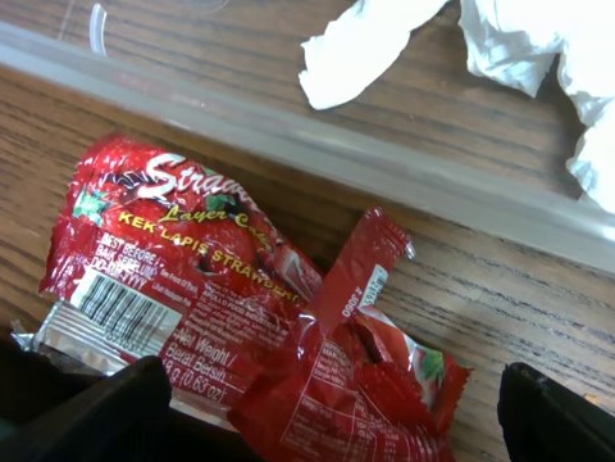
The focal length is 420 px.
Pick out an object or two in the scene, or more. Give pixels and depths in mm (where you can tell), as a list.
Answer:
- table (604, 326): 120 mm
- red snack wrapper (221, 308): 131 mm
- clear tub (437, 164)

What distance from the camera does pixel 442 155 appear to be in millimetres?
135

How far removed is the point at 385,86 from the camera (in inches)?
5.52

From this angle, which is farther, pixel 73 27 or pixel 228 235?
pixel 73 27

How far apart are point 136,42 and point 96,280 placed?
0.309ft

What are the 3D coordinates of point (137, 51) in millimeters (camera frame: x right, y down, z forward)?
(-65, -69, 164)

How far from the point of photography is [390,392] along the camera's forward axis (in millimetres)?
96

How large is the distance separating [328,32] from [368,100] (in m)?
0.027

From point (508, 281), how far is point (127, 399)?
0.109 m

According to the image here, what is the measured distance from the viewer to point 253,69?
6.00 inches

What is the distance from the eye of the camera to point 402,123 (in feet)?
0.454

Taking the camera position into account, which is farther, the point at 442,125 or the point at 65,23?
the point at 65,23

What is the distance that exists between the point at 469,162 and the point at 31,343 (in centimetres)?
14.5

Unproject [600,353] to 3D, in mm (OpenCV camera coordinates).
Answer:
(89, 37, 120)

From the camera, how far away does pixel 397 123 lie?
13.9 centimetres

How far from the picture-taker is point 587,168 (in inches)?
4.40

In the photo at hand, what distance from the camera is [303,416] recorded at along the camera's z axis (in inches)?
4.66
